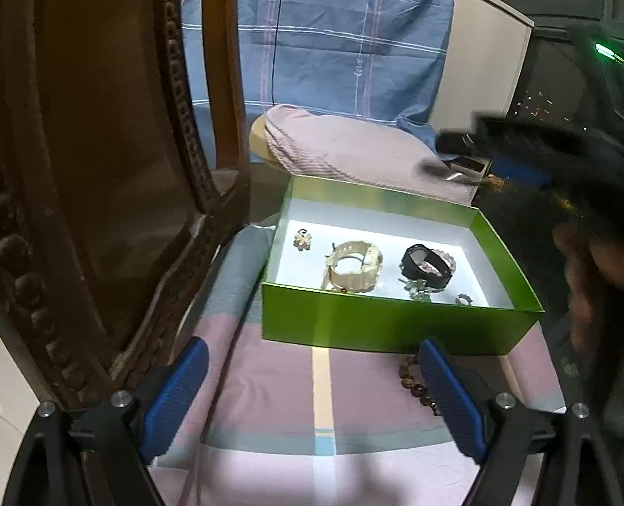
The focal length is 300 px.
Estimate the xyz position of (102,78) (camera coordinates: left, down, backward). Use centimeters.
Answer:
(9.5, -8.0, -9.1)

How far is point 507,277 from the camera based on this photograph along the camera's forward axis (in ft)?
0.973

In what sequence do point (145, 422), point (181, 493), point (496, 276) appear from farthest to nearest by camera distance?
1. point (496, 276)
2. point (181, 493)
3. point (145, 422)

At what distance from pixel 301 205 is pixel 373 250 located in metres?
0.128

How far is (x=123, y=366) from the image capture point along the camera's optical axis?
0.116m

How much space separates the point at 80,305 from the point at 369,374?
8.92 inches

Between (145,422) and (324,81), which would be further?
(324,81)

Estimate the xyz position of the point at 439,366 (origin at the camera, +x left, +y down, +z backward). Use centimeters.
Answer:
(-4.6, 4.0, -9.3)

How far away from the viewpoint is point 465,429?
66 millimetres

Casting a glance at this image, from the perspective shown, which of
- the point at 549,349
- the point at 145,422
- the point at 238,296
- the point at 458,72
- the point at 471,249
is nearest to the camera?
the point at 145,422

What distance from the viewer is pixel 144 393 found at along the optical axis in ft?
0.238

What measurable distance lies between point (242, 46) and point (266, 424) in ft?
3.313

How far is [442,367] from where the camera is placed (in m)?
0.091

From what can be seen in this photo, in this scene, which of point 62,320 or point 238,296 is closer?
point 62,320

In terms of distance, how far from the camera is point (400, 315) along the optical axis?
0.227 m

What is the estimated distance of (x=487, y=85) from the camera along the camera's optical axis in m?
0.869

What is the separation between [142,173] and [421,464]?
10.99 inches

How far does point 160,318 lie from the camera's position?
0.516 feet

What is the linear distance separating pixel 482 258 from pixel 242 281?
0.311 m

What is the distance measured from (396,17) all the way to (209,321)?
105.7cm

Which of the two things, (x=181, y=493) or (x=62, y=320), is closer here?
(x=62, y=320)

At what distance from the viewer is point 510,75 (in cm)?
82.1

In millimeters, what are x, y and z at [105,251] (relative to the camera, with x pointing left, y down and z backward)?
(96, -1, -113)
